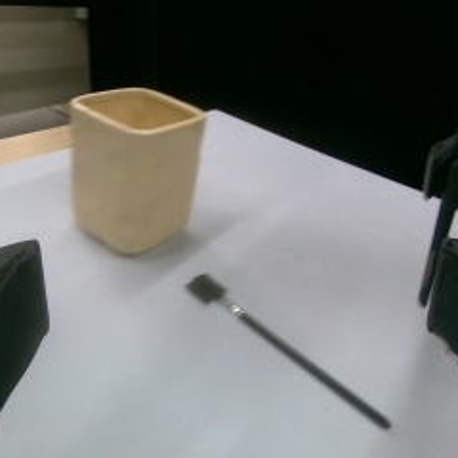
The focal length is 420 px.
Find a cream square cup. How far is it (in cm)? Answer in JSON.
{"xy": [142, 163], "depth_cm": 28.5}
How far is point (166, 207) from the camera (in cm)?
32.8
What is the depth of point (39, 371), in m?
0.240
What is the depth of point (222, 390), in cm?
24.8
